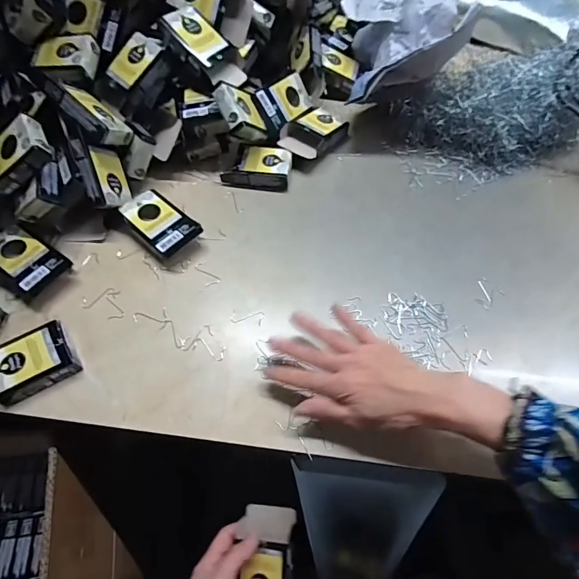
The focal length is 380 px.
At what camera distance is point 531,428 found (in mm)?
244

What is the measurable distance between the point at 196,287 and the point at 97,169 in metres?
0.165

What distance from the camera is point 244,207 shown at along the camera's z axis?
0.503m

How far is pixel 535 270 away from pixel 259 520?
0.431 metres

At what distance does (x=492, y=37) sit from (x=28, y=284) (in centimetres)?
77.4

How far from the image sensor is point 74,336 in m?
0.416

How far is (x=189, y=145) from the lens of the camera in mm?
534

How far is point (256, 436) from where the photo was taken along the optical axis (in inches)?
13.66

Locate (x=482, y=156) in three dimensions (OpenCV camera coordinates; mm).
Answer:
(265, -177, 522)

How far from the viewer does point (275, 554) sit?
0.364 metres

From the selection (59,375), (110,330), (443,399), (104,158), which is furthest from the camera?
(104,158)

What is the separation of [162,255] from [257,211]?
0.429 ft

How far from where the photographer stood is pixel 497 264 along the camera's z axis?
44.6cm

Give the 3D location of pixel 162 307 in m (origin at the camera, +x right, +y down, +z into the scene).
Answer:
(-0.138, 0.024, 0.427)

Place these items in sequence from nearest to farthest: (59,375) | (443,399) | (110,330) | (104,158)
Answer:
(443,399), (59,375), (110,330), (104,158)

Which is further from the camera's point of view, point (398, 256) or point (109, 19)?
point (109, 19)

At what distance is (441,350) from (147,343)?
1.020ft

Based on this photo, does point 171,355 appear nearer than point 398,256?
Yes

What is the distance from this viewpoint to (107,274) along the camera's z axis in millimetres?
456

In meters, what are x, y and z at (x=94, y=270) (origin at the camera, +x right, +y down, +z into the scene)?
(-0.222, -0.017, 0.459)

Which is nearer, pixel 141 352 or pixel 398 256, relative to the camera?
pixel 141 352

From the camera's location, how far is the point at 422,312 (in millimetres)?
411

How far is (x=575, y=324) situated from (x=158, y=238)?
48.2 centimetres
